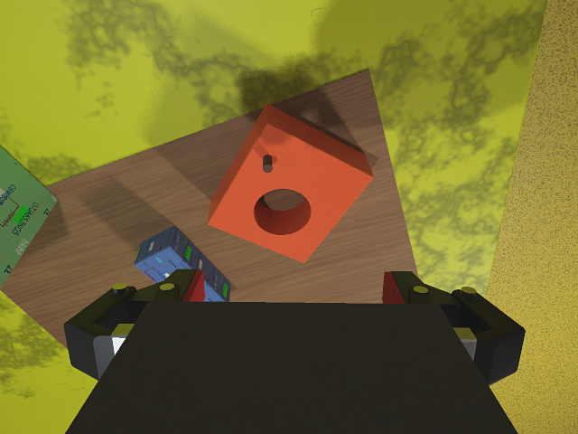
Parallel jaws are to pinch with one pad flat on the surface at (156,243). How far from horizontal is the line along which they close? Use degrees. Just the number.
0
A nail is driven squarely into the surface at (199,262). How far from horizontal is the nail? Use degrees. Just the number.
0
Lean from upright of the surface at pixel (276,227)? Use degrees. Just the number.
0
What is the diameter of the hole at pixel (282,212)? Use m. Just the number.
0.041
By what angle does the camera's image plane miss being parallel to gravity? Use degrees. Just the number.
53
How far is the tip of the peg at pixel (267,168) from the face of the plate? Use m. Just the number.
0.012
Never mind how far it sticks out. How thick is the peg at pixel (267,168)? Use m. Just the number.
0.006
